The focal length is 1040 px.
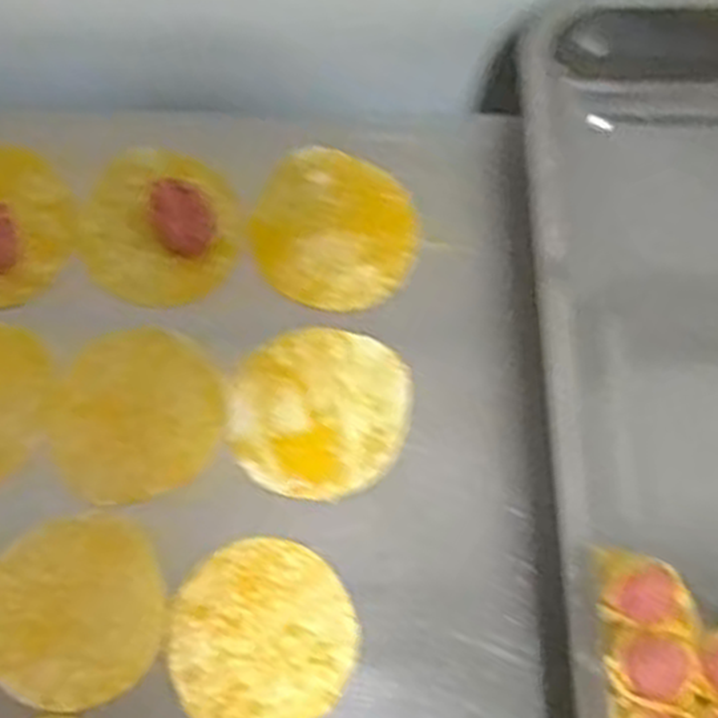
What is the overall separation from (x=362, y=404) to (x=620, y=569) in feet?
0.445

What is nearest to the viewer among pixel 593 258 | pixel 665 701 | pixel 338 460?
pixel 665 701

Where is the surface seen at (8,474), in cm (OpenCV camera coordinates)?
(-16.6, 5.5, 47.6)

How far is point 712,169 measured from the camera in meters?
0.843

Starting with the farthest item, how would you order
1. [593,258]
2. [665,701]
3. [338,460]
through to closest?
[593,258], [338,460], [665,701]

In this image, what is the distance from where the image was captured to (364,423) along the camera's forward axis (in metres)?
0.497

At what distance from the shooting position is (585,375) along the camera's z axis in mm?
906

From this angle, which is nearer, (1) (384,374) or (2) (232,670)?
(2) (232,670)

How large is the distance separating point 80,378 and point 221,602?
0.130 m

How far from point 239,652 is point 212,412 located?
0.111m

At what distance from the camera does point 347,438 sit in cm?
49.0

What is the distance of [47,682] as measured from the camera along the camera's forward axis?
445 mm

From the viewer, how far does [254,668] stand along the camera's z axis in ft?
1.489

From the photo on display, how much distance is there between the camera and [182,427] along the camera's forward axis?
48.7 centimetres

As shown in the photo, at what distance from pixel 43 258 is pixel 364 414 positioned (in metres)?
0.180

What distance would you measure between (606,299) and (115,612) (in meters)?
0.560

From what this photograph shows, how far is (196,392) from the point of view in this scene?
49.2 cm

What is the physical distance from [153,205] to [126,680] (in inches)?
9.04

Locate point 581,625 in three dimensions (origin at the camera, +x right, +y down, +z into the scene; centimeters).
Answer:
(8.7, 10.7, 42.4)

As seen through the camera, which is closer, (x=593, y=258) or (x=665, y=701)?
(x=665, y=701)

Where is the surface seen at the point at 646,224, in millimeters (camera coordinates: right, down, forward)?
(227, -107, 866)

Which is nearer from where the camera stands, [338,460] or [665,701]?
[665,701]

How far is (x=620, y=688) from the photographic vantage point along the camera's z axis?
439mm
